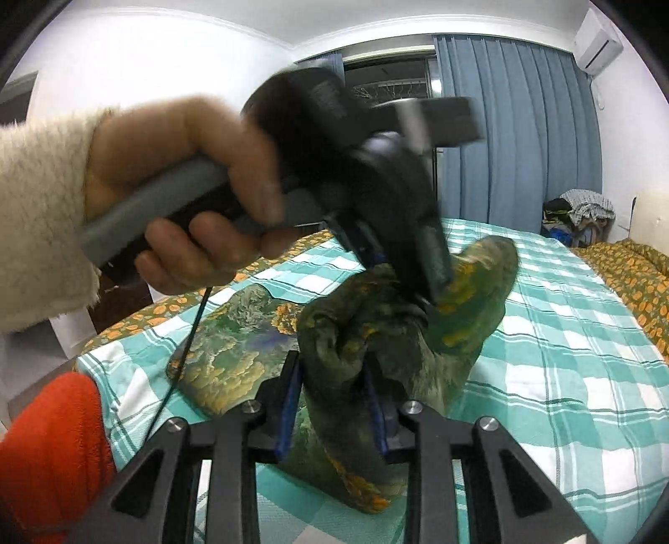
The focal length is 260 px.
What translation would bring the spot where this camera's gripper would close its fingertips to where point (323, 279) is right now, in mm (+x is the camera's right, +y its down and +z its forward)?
(-18, -57, 482)

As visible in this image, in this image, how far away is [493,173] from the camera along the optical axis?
5.808 ft

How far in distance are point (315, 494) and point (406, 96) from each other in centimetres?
380.8

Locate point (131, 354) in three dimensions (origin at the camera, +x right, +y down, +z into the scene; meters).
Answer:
(-0.341, 0.113, 0.330)

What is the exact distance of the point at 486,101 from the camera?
1486mm

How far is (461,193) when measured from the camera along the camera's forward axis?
6.661ft

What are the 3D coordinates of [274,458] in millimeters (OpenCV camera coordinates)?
(-18, 53, 66)

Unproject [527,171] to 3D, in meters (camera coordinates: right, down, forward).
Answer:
(1.681, -1.000, 1.534)

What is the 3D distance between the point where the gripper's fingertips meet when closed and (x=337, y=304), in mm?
30

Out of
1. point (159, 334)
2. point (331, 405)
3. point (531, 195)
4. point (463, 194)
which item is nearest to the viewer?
point (331, 405)

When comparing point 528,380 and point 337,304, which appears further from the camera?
point 528,380

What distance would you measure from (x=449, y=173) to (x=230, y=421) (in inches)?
98.73

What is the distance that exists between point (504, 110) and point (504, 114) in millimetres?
41

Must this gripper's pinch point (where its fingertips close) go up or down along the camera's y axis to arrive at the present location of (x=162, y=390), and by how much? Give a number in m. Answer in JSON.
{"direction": "down", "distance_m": 0.103}

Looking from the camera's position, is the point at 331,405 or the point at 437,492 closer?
the point at 437,492

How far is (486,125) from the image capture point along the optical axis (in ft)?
5.282

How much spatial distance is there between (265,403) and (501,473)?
82 mm

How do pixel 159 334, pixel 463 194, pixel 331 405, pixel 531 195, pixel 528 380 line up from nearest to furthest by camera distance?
pixel 331 405
pixel 528 380
pixel 159 334
pixel 531 195
pixel 463 194

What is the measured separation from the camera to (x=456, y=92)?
1606 millimetres

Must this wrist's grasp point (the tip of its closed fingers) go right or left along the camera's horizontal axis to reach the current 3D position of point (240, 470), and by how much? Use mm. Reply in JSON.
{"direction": "left", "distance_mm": 24}

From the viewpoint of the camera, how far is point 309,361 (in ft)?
0.371

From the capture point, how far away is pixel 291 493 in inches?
6.92

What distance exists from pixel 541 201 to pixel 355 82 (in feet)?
9.109

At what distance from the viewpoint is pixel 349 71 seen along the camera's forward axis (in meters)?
2.420

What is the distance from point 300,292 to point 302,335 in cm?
44.5

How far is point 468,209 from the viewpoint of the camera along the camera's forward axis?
2054 millimetres
